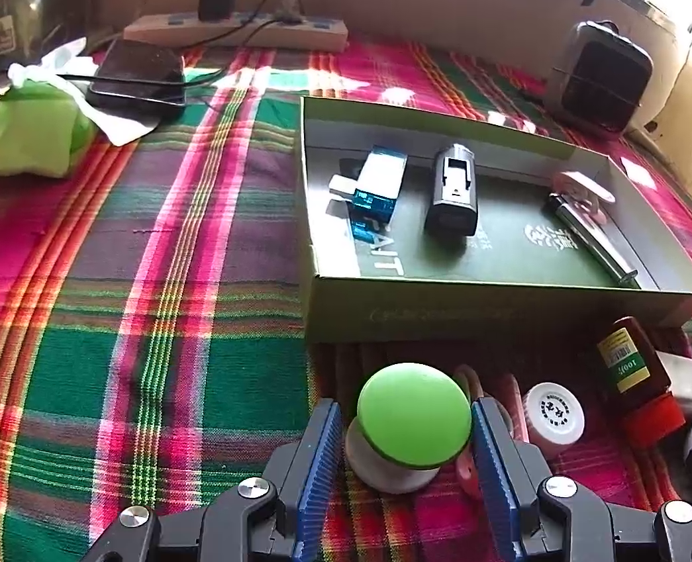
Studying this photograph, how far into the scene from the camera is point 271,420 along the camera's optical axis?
13.3 centimetres

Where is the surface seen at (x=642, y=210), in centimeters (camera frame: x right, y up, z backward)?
(21.4, 5.6, -23.8)

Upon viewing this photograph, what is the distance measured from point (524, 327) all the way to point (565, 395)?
3.8 centimetres

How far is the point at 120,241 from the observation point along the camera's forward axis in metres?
0.17

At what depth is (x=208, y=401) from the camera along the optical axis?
133 millimetres

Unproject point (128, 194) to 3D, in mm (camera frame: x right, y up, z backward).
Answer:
(-120, 47, -197)

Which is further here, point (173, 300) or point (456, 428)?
point (173, 300)

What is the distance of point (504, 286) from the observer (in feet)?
0.46

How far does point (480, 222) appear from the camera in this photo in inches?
8.90

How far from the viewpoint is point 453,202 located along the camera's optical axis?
0.20 m

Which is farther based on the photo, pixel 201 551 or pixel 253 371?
pixel 253 371

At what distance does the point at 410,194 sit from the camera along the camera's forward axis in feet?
0.76

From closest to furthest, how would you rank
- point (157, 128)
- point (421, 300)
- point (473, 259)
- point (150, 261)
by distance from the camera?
1. point (421, 300)
2. point (150, 261)
3. point (473, 259)
4. point (157, 128)

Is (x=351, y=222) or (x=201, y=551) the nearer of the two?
(x=201, y=551)

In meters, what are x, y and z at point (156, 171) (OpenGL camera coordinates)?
(-0.111, 0.064, -0.214)

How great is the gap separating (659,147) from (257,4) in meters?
0.63

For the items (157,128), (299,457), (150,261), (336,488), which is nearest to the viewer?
(299,457)

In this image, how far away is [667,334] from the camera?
0.19 meters

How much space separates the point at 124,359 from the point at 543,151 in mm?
290

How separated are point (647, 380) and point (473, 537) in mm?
97

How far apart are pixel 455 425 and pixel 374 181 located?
0.449ft

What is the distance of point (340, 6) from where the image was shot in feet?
1.56

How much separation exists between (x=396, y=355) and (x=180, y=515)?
0.10 meters
